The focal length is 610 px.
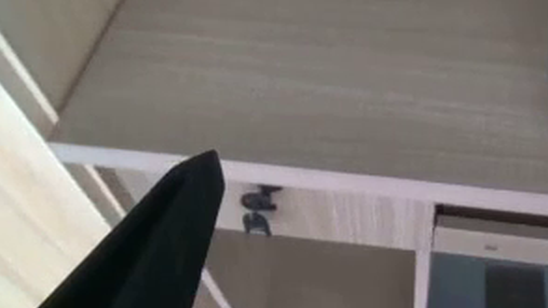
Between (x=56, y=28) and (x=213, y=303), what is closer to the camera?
(x=56, y=28)

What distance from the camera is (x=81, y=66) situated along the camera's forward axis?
0.56 metres

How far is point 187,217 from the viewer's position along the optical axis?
4.67 inches

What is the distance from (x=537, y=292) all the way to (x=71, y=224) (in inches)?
31.54

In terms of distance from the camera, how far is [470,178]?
1.430 feet

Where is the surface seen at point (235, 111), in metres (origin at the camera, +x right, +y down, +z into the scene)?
(-0.028, -0.033, 0.508)

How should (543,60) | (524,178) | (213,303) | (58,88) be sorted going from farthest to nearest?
(213,303) > (58,88) > (543,60) > (524,178)

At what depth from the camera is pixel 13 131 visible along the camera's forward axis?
540 millimetres

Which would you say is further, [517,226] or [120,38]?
[120,38]

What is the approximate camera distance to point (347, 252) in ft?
3.42

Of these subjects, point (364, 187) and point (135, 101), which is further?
point (135, 101)

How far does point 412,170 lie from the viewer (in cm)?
44.8

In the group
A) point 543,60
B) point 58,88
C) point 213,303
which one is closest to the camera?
point 543,60

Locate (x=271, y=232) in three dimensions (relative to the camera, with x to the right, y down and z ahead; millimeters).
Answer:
(-1, 72, 569)

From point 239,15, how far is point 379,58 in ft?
0.45

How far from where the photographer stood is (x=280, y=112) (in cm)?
50.0

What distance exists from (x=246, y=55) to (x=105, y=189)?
7.31 inches

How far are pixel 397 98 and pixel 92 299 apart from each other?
42.0 cm

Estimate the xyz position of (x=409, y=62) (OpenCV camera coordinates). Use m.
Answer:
(0.114, -0.077, 0.514)

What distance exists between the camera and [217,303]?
88.6 cm

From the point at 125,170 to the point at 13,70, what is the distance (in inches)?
4.44

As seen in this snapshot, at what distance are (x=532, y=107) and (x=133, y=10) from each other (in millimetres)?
363

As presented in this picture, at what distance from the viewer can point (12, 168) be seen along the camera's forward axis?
59.4 cm
